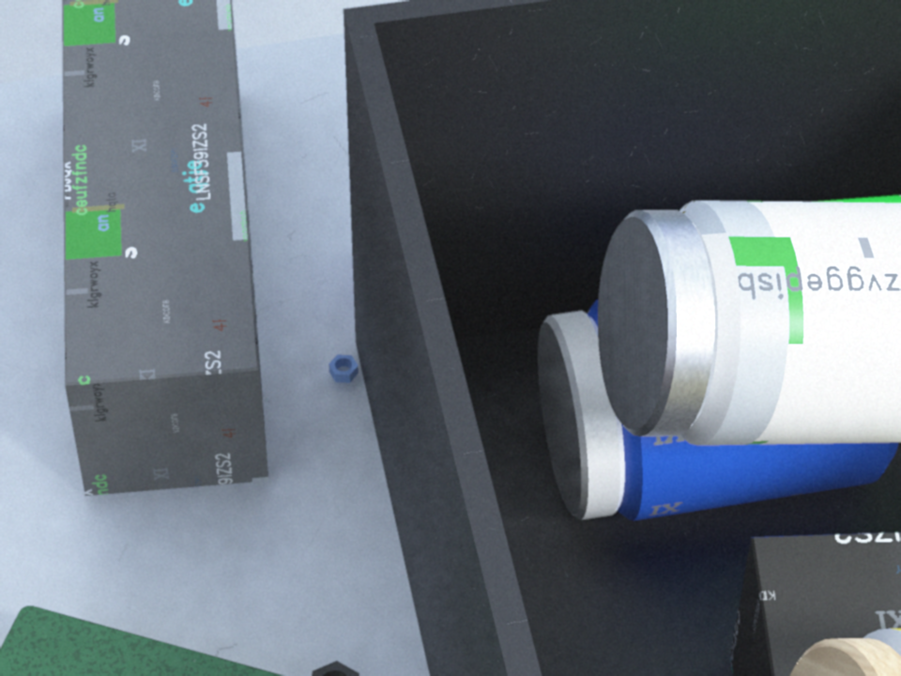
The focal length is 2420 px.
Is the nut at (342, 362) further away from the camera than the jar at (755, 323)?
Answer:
yes
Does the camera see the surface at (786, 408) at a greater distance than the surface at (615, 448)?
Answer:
no
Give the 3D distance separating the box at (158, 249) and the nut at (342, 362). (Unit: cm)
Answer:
8.9cm
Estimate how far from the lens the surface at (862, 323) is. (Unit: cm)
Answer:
69.6cm
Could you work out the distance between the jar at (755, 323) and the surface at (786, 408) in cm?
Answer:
3.0cm
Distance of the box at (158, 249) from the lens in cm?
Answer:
86.5cm
